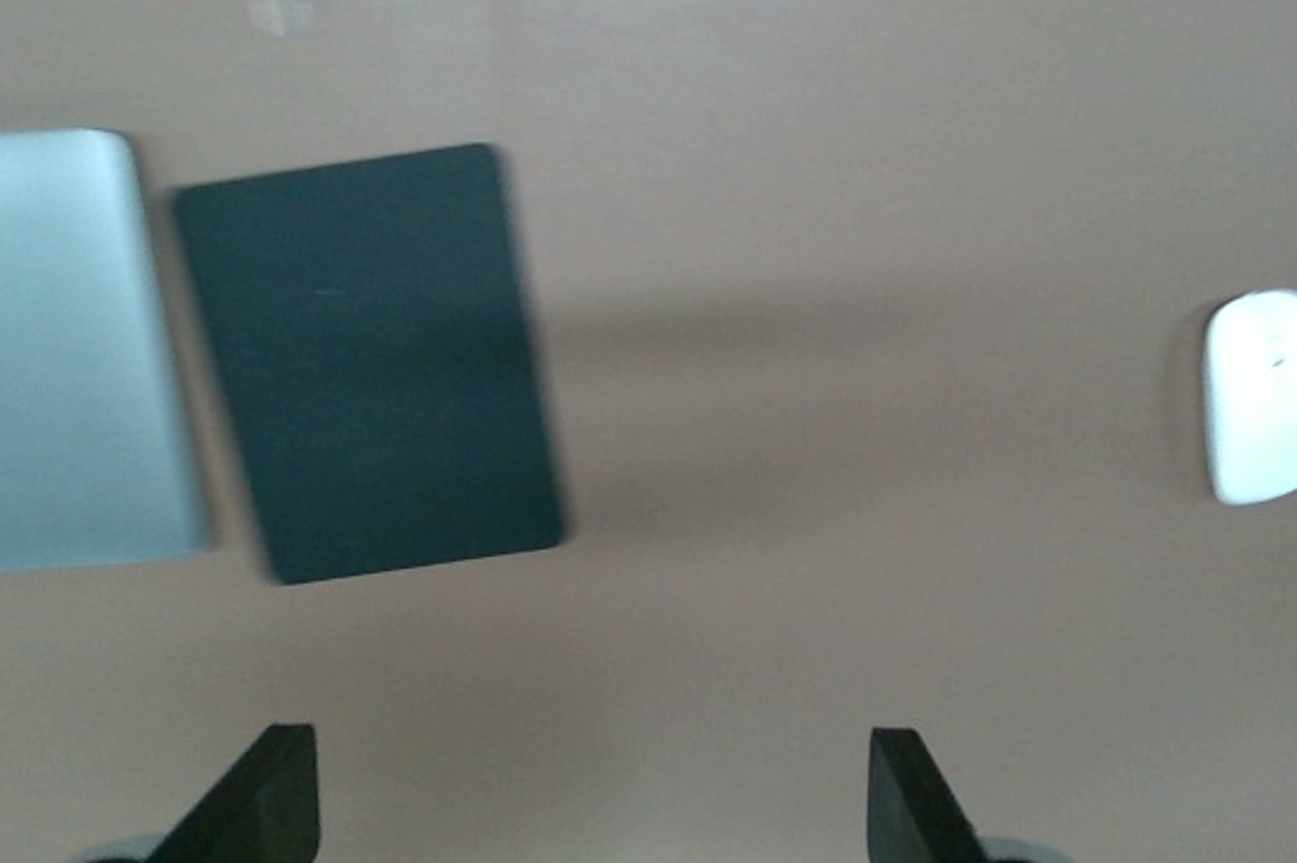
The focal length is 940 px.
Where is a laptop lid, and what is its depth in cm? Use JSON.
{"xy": [32, 447], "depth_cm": 45.7}
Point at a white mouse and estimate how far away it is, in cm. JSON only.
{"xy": [1269, 386], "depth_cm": 48.3}
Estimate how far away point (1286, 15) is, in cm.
44.0
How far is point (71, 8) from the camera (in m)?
0.414
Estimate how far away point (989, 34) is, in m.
0.436
